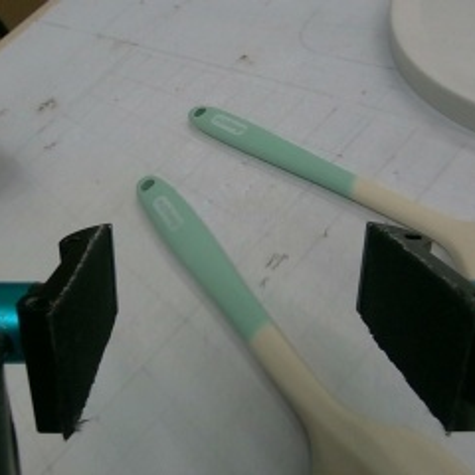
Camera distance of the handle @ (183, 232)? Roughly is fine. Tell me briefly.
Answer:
Along the camera's viewing axis, the handle @ (183, 232) is 19 cm out.
